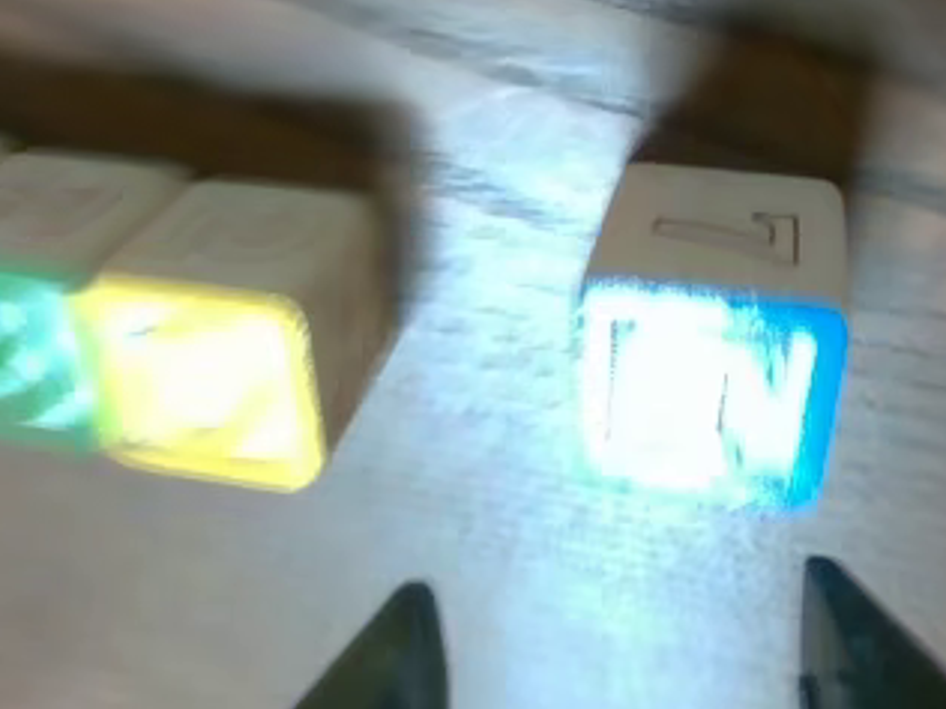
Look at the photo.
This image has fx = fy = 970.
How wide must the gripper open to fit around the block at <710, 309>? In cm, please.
Best guess: 3.0 centimeters.
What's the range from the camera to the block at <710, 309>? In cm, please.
Roughly 10.6 centimeters.
